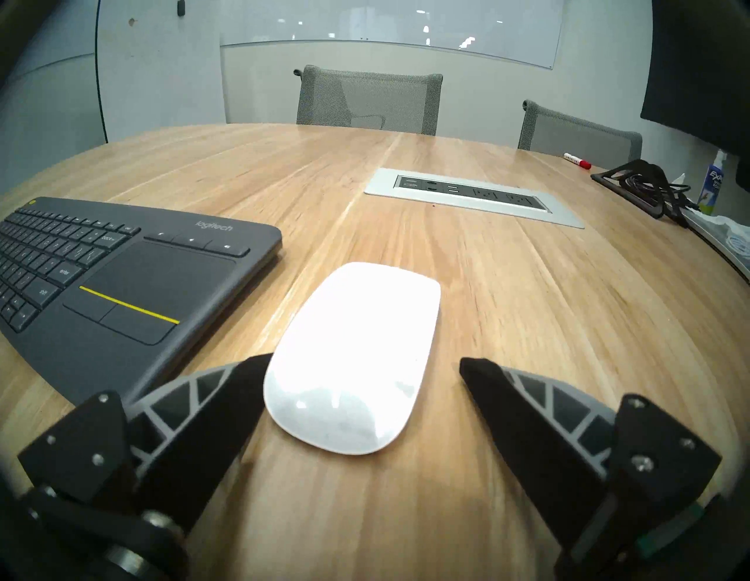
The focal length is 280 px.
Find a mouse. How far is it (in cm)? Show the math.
Pixel: (352, 358)
Edge pixels: (284, 333), (423, 379)
Size in pixels = √((423 − 284)² + (379 − 333)²) = 146 px
Physical size ≈ 5.6 cm
Depth = focal length × physical size / size in pixels = 280 × 5.6 / 146 = 10.7 cm
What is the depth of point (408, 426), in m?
0.101
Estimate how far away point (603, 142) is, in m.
0.790
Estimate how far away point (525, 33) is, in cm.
174.9
